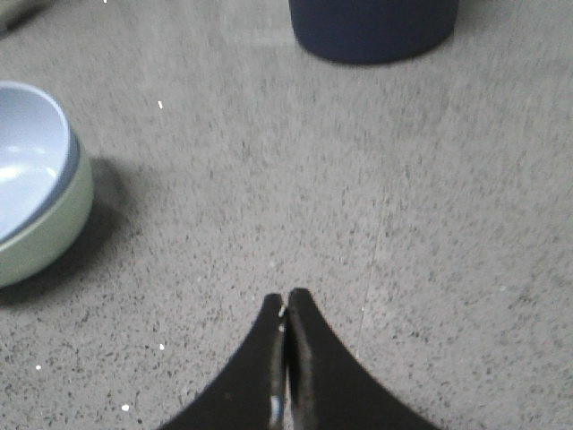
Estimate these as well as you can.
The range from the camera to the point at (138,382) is 24.1 centimetres.
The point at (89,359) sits 25.4 centimetres from the camera.
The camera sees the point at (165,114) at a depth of 40.0 centimetres.
